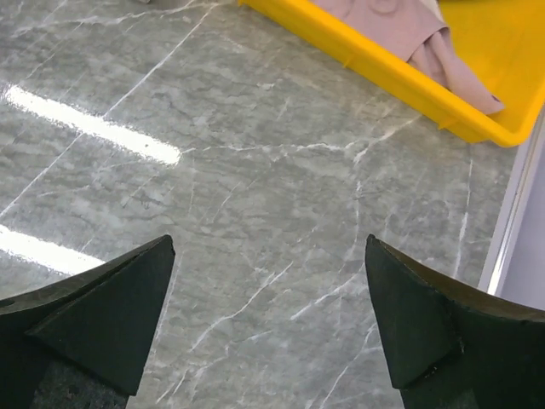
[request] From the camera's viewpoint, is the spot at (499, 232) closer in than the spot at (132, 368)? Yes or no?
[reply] no
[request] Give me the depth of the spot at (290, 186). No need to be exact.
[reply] 35 centimeters
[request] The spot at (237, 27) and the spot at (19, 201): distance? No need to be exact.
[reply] 27 centimeters
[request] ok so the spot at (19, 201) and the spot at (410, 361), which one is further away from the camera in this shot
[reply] the spot at (19, 201)
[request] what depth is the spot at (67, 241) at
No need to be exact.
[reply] 31 centimeters
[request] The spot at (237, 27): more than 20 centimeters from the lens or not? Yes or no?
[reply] yes
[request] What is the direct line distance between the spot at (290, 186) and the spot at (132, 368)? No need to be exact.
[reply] 26 centimeters
